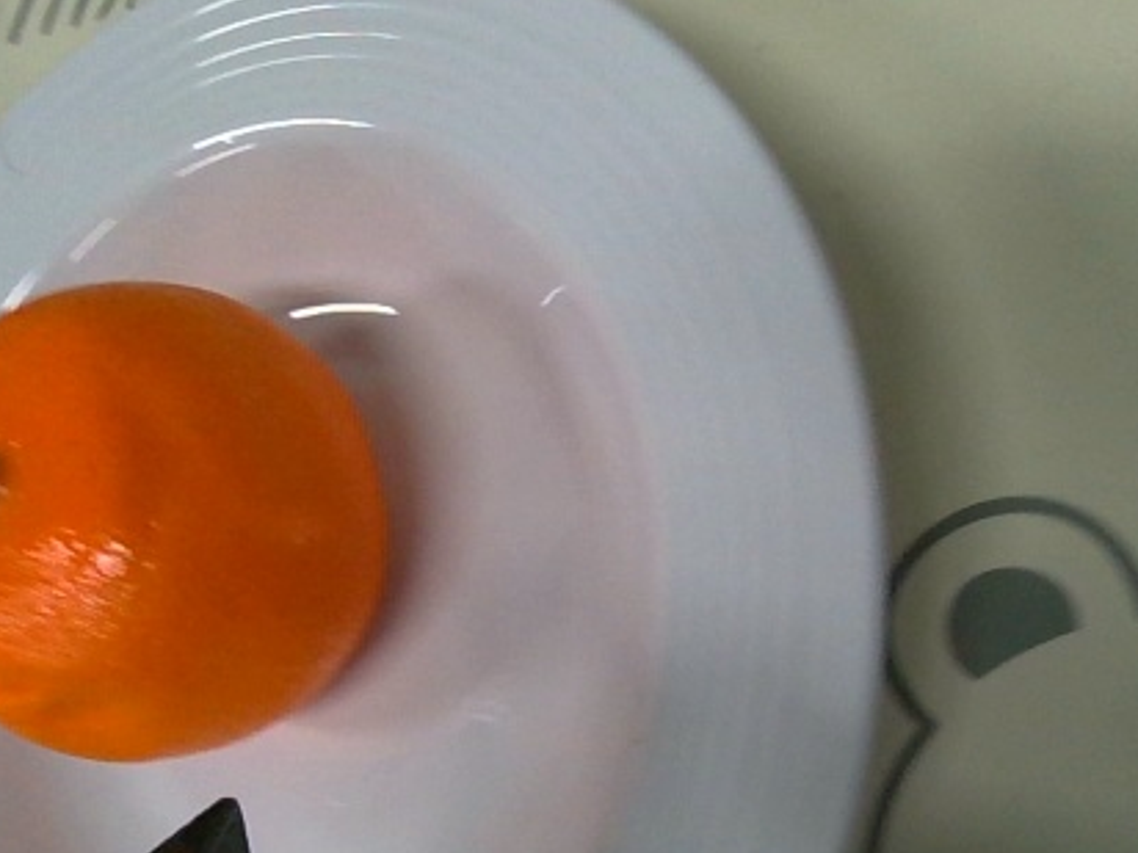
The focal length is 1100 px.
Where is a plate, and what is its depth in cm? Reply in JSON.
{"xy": [548, 835], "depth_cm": 17.0}
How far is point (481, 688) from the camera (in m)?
0.18
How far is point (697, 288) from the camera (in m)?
0.14
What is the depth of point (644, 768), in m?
0.14
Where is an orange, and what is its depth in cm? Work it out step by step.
Position in the image: (145, 509)
Edges: (88, 288), (188, 752)
Apparent size = sqrt((188 - 88)**2 + (752 - 288)**2) = 475 px
True size ~ 6.9 cm
Distance = focal length * true size / apparent size = 1100 * 6.9 / 475 = 16.0 cm
